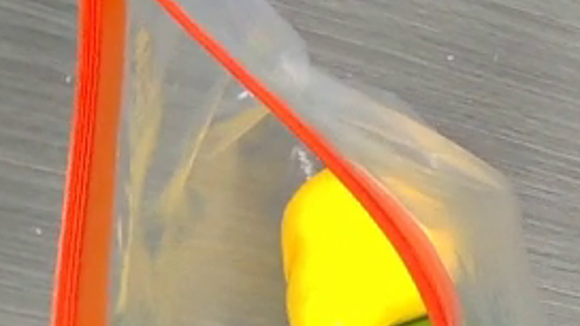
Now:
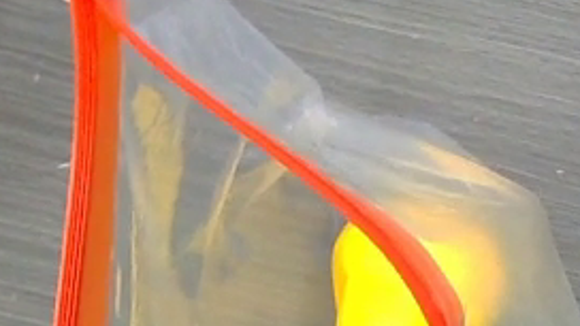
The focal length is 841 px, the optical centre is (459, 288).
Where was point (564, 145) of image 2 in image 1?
[454, 28]
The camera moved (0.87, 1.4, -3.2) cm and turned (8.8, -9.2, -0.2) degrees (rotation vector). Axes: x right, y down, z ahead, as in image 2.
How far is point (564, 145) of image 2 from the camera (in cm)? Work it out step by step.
Same point in image 1: (454, 28)
Lens distortion: small
Corrected for the turn = (454, 28) rotated by (-8.8, 9.2, 0.2) degrees = (589, 162)
Parallax in x = 589 - 564 = 25 px
Pixels from centre = 589 - 459 = 130 px
Depth = (focal length * move right - pixels from centre * move ahead) / parallax = (841 * 0.87 - 130 * (-3.2)) / 25 = (731.67 - (-416)) / 25 = 1147.67 / 25 = 45.9 cm
